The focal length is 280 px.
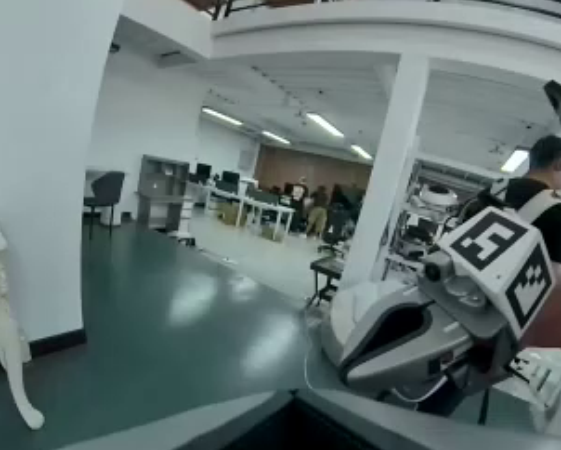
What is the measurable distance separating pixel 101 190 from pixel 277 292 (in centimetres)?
255.4

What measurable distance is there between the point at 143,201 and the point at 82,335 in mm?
2990

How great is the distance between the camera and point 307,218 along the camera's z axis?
18.161ft

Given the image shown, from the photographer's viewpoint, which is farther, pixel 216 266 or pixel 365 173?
pixel 365 173

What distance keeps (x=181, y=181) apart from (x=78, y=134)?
11.001 feet

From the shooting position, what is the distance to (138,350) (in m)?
1.501

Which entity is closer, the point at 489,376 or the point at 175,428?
the point at 175,428

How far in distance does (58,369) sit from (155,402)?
56.9 centimetres

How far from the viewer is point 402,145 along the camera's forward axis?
2.091 metres

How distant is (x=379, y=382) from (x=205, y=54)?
12.985 ft

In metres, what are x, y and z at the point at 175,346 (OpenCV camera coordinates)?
(-0.689, 0.780, 1.648)

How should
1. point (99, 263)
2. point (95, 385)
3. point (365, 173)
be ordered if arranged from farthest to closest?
point (365, 173), point (99, 263), point (95, 385)

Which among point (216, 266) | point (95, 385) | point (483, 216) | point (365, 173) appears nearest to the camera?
point (483, 216)

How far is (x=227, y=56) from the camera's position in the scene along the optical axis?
122.83 inches

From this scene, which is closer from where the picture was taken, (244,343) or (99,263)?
(244,343)

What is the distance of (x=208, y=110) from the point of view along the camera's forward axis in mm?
4696

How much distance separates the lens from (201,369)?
1.513m

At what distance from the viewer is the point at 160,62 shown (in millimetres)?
3603

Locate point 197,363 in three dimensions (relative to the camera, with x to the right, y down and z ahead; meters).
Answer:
(-0.514, 0.842, 1.551)

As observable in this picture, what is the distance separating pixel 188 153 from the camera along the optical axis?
4.536 m

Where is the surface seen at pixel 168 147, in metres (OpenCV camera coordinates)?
(-1.733, -1.222, 4.179)

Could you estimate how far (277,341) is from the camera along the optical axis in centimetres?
202.1

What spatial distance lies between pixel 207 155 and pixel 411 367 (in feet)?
17.324
